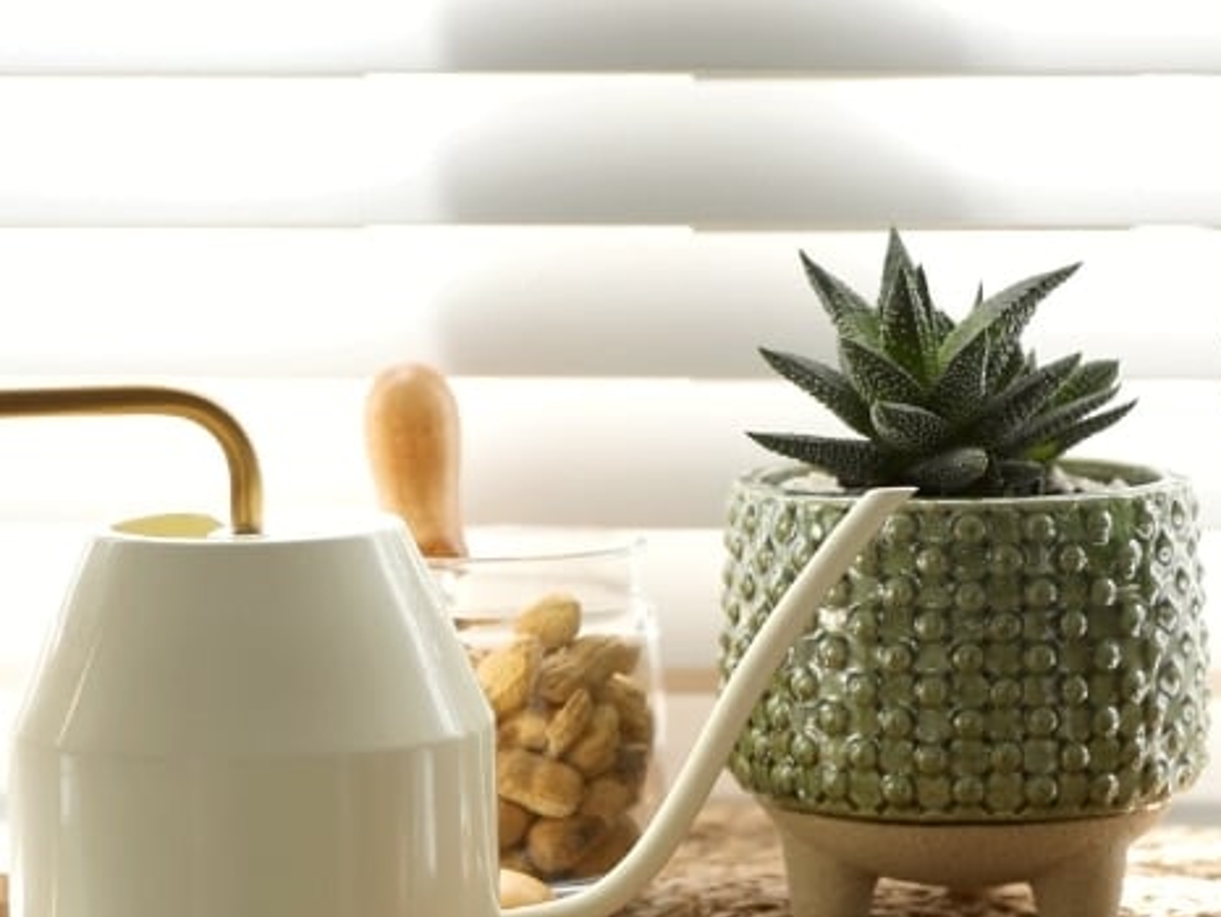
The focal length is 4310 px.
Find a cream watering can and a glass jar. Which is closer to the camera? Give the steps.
Cream watering can: at (250, 782), depth ≈ 100.4 cm
Glass jar: at (564, 698), depth ≈ 116.8 cm
Depths: 100.4 < 116.8
Closer to the camera: cream watering can
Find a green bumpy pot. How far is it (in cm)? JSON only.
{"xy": [978, 653], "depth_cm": 110.2}
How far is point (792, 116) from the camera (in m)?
1.263
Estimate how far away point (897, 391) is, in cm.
112.0
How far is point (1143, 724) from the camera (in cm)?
111.3
